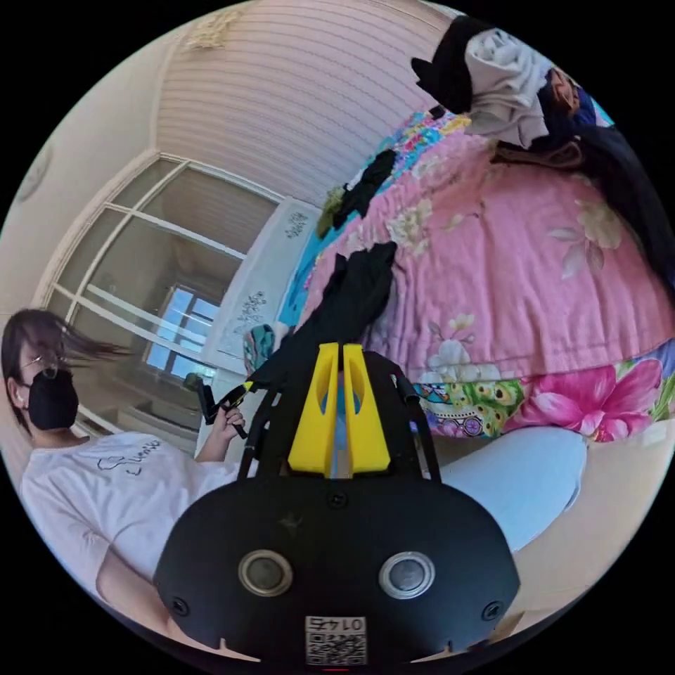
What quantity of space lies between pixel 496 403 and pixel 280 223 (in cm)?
215.5

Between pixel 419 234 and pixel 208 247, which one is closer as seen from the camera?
pixel 419 234

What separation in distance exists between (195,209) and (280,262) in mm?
1222

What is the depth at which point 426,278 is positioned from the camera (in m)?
0.350

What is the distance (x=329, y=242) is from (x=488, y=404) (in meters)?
1.217

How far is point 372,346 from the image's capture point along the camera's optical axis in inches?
17.24

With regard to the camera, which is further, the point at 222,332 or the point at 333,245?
the point at 222,332

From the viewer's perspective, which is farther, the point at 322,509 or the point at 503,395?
the point at 503,395

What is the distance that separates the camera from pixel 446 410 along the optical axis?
282mm

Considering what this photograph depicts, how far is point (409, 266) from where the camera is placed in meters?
0.410

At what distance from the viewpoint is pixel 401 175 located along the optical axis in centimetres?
61.4

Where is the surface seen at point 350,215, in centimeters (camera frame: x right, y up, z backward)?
(6.6, 74.1, -99.0)

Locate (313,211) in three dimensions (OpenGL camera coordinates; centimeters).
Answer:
(-28.2, 150.3, -191.8)

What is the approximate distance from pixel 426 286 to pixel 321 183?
2.092m

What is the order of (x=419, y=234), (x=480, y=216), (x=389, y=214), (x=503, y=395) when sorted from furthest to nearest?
(x=389, y=214) → (x=419, y=234) → (x=480, y=216) → (x=503, y=395)

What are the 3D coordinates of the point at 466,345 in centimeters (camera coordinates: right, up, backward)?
(18.0, 0.0, -24.5)

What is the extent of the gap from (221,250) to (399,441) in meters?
1.945

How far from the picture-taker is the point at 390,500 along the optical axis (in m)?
0.043

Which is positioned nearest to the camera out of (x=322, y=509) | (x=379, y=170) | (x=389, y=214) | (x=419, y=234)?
(x=322, y=509)

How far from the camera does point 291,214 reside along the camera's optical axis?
1.800 meters

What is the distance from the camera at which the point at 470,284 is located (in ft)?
0.850

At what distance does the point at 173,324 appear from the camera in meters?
1.254

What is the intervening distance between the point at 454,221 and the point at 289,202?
2.156m
